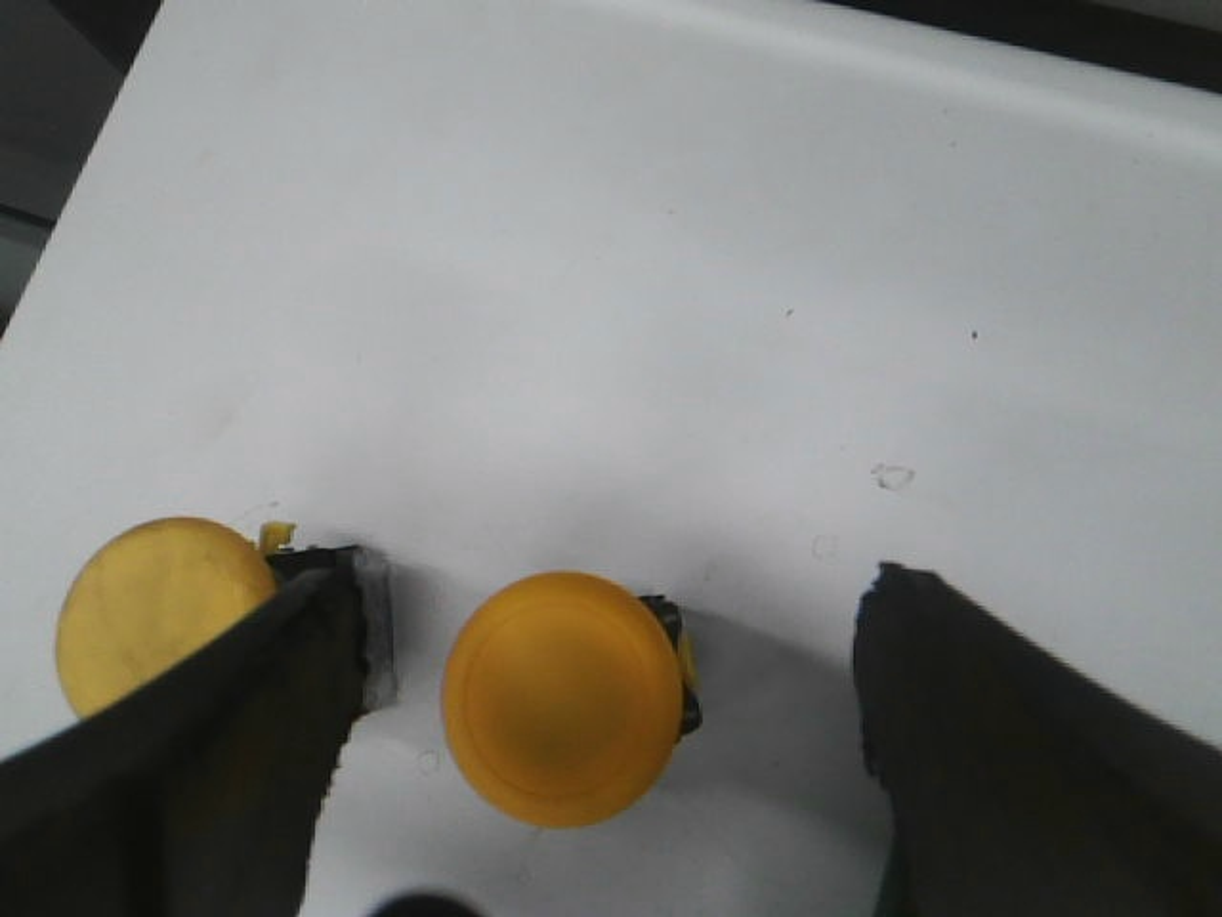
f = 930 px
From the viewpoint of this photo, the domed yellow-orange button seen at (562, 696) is 5.7 inches away.
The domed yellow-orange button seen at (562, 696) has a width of 1.5 inches.
